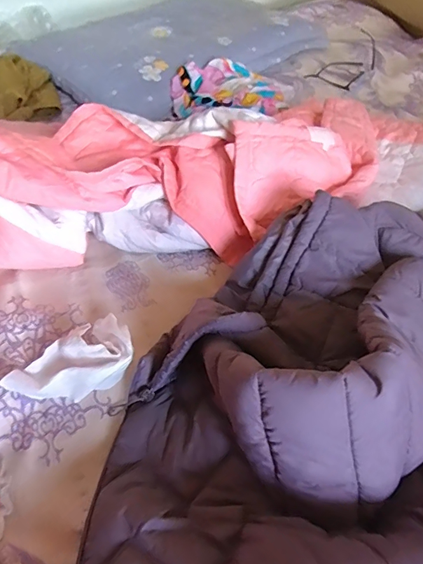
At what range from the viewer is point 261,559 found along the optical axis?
1.073 feet

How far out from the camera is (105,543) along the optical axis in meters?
0.371

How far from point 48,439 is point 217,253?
1.171ft

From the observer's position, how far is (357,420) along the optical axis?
34.6 cm

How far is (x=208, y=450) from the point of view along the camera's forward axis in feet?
1.471

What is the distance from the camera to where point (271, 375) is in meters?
0.363

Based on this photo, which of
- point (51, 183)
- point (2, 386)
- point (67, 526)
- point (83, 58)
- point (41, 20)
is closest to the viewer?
point (67, 526)

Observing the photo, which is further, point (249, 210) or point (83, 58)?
point (83, 58)

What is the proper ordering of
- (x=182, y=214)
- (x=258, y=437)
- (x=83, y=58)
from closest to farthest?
1. (x=258, y=437)
2. (x=182, y=214)
3. (x=83, y=58)

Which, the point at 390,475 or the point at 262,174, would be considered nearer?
the point at 390,475

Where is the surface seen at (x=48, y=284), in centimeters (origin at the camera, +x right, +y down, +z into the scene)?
(-24.9, 0.4, 66.7)

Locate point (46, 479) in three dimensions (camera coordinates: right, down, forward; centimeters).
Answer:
(-18.7, 22.4, 48.5)

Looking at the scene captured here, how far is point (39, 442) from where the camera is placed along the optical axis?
0.511 metres

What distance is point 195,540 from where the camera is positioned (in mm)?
366

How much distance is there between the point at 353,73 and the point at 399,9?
0.414 meters

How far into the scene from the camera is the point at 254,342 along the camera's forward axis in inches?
18.27

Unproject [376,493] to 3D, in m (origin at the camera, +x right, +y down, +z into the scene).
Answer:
(0.147, 0.188, 0.379)

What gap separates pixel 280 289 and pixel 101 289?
26.8cm

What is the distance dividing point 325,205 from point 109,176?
0.999 ft

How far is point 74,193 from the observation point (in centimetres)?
62.7

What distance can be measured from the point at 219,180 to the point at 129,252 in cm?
18.1

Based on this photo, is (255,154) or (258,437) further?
(255,154)

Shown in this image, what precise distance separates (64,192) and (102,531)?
0.438 meters
